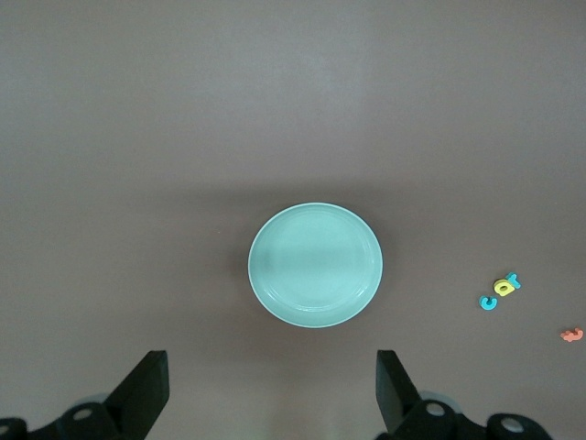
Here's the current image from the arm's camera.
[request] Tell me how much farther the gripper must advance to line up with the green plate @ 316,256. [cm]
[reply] 37.7
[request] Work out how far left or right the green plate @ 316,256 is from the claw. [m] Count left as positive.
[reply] -0.041
